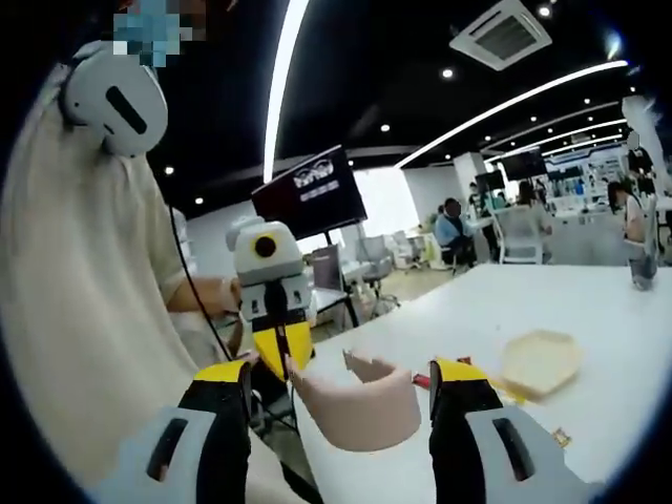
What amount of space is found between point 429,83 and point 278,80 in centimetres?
214.8

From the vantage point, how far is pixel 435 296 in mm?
940

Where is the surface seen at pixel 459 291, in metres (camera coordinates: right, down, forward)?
(0.537, 0.140, 0.897)

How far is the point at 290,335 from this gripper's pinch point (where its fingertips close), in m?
0.066

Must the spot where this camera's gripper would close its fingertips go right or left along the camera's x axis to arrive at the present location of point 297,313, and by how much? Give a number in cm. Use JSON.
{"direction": "left", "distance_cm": 5.0}

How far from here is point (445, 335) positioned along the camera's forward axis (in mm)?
605

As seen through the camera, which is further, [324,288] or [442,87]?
[442,87]

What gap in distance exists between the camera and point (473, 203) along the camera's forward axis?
3954mm

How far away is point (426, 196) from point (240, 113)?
16.243 feet

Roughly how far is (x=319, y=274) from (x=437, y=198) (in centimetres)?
547.9

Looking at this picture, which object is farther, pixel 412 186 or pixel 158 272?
pixel 412 186

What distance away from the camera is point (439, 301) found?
870mm

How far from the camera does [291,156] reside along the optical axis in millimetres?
3744

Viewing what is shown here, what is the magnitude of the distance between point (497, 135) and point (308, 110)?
475.2 centimetres

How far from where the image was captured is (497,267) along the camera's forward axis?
39.12 inches

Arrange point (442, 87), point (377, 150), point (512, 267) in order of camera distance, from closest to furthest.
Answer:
point (512, 267) → point (442, 87) → point (377, 150)

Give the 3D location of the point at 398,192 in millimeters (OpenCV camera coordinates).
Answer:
(1516, -1764, 5477)

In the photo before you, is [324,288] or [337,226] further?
[324,288]

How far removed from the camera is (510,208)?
1450 mm

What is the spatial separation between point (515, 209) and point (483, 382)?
79.33 inches

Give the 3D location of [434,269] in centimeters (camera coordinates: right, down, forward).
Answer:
(188.1, 17.8, 418.5)

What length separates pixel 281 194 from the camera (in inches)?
41.74

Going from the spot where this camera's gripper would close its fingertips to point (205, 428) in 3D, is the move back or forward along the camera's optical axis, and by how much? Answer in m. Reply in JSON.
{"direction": "back", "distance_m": 0.082}

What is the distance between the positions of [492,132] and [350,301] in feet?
18.339

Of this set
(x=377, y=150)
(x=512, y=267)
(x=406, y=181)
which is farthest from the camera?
(x=406, y=181)

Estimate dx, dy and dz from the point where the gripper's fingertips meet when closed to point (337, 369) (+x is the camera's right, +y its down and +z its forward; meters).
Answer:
(-0.019, 0.270, 0.485)

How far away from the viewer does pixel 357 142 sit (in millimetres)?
3939
